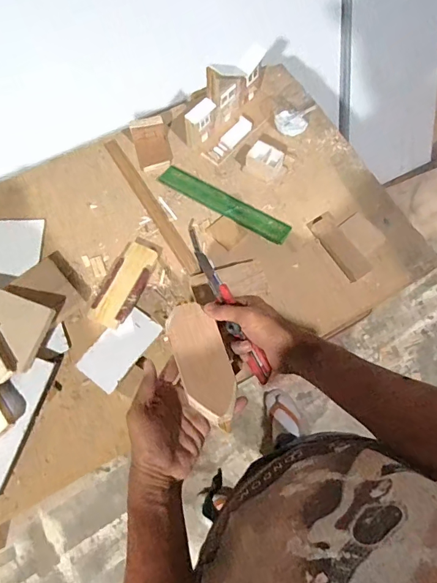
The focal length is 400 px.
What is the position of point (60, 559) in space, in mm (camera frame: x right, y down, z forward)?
(-475, 803, 1214)

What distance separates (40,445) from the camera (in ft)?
1.936

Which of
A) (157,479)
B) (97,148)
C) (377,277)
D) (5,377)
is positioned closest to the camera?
(157,479)

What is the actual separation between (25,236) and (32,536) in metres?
1.028

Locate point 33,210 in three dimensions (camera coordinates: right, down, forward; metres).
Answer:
(-0.327, -0.143, 0.717)

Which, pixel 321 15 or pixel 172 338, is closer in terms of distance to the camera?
pixel 172 338

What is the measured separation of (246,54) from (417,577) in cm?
133.0

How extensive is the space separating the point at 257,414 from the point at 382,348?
528 millimetres

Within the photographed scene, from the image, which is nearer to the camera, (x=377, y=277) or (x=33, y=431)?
(x=33, y=431)

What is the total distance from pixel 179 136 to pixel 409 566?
2.474 ft

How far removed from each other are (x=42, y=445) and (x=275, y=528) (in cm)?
40.3

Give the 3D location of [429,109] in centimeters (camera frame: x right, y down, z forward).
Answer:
(88.7, -76.4, 170.4)

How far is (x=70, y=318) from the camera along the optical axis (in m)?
0.651

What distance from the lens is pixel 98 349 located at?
63.4 centimetres

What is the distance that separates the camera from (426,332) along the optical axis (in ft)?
4.904

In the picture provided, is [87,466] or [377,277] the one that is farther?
[377,277]

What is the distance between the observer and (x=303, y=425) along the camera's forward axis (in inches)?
52.09

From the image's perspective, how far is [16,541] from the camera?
48.62 inches

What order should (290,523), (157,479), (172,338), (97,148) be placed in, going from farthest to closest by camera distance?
1. (97,148)
2. (172,338)
3. (157,479)
4. (290,523)

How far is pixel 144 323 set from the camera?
2.138ft

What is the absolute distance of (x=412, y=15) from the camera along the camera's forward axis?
1.501m

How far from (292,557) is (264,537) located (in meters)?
0.041

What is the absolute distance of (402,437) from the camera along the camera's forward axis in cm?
38.4
